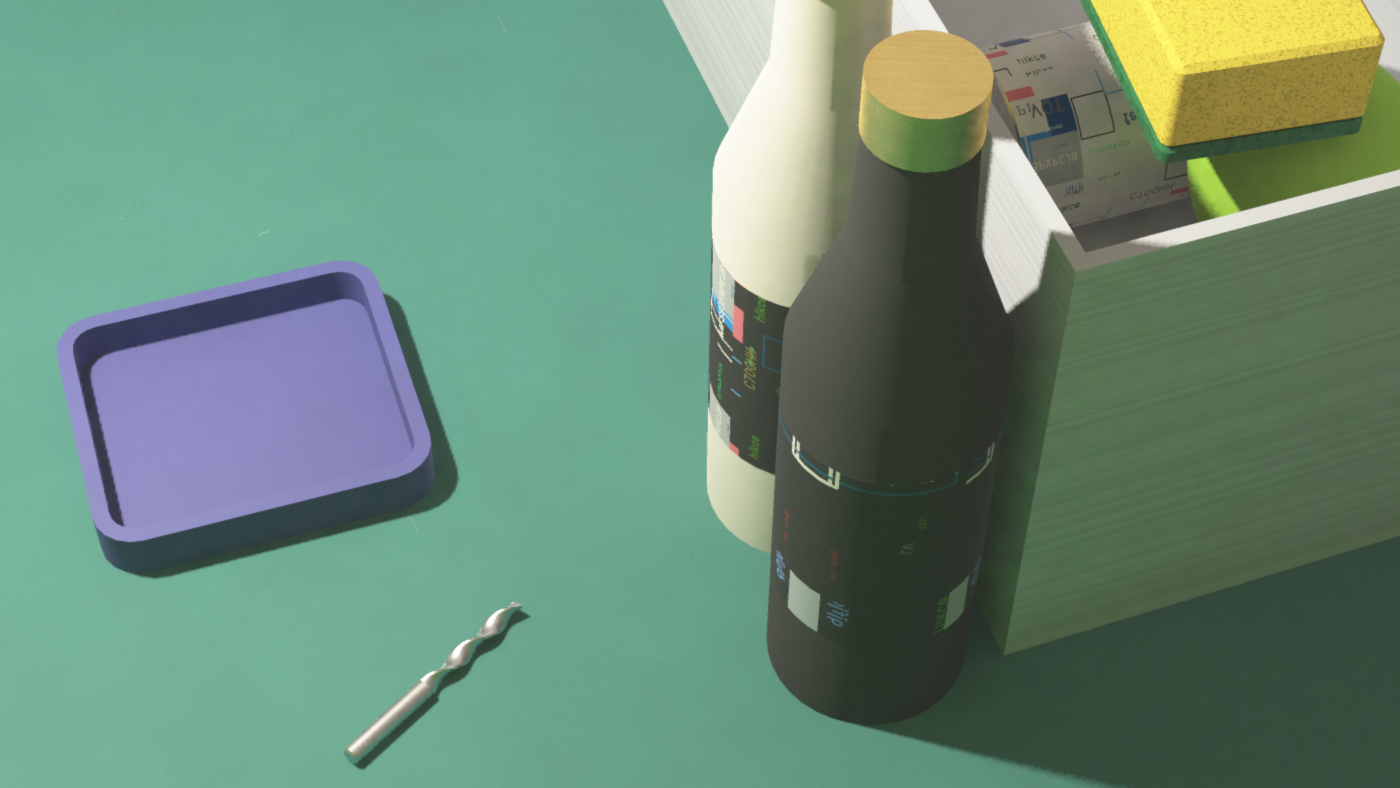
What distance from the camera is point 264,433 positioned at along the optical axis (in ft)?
2.598

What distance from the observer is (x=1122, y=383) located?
658mm

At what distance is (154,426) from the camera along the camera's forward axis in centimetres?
79.3

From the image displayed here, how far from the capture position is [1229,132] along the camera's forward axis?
72.0 cm

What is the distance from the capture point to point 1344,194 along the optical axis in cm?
63.2

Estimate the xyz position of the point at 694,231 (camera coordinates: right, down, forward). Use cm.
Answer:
(-0.2, -5.6, 85.5)

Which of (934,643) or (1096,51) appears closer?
(934,643)

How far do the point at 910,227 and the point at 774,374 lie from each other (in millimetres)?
123

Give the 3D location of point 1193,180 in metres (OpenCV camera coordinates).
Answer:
(0.155, -0.067, 0.779)

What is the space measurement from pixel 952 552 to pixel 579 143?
10.72 inches

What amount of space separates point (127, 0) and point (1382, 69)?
458 millimetres

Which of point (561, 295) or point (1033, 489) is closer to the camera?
point (1033, 489)

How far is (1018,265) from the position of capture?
65.0cm

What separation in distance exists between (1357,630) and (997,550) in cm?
11.8

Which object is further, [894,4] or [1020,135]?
[1020,135]

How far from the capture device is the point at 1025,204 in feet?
2.081

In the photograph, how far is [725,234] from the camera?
678mm

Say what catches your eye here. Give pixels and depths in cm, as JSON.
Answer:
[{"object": "tray", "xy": [243, 416], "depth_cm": 79.6}]
